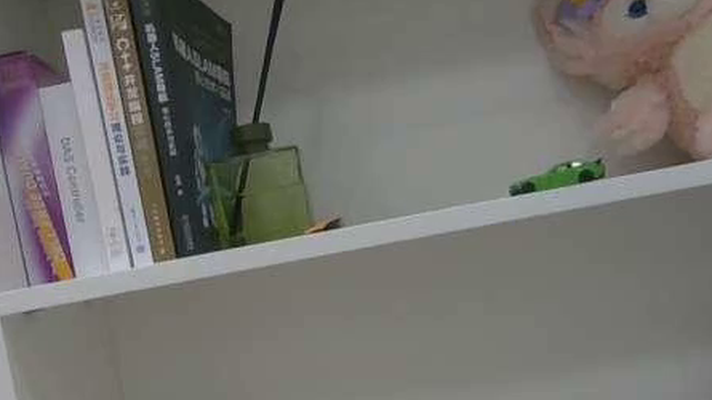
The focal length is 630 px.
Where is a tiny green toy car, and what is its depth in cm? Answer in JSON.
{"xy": [568, 172], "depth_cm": 55.6}
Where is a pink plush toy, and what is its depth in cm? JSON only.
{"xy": [664, 29], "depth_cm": 61.3}
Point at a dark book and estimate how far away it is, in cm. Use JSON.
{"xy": [184, 40], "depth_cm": 58.7}
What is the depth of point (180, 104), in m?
0.546
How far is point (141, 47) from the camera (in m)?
0.534
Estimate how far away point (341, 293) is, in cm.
72.6
